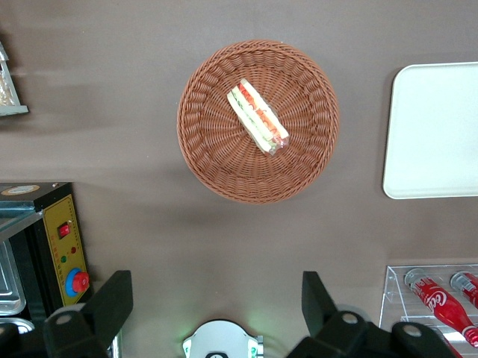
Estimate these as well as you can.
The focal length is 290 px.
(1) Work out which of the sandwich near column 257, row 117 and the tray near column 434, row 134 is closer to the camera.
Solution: the sandwich
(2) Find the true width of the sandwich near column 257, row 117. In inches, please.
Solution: 2.0 inches
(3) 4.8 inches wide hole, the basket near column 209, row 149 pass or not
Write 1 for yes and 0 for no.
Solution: 0
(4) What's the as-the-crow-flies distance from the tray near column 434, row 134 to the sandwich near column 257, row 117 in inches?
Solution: 14.7 inches
